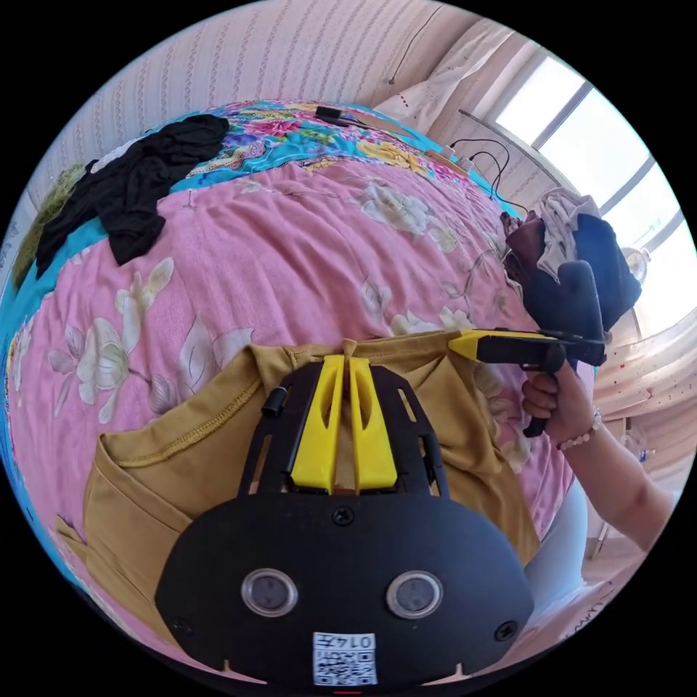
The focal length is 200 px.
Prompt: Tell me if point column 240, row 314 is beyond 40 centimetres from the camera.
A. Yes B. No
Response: B. No

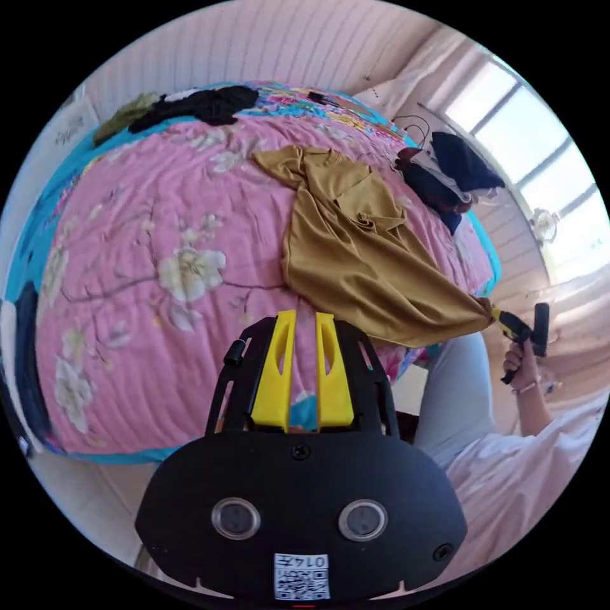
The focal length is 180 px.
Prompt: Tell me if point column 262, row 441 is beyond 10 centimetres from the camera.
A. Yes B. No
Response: B. No

